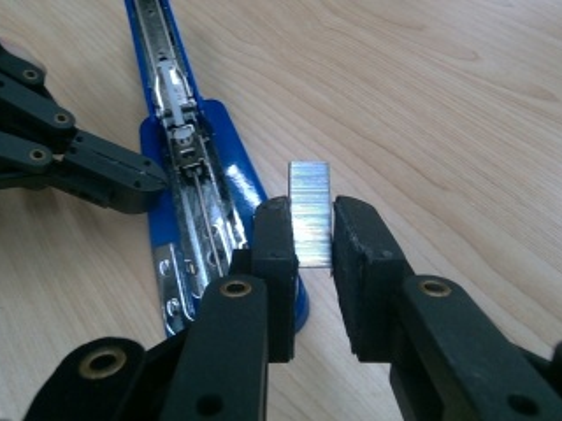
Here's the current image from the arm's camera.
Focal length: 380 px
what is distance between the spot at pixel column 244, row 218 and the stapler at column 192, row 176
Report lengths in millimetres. 29 millimetres
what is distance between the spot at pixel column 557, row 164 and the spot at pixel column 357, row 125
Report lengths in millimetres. 102 millimetres
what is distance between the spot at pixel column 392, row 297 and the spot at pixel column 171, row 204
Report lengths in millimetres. 121 millimetres
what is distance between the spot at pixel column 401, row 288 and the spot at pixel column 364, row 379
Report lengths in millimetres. 90 millimetres
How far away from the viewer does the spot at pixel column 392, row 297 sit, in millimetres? 73 millimetres
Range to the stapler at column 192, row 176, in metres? 0.166 metres
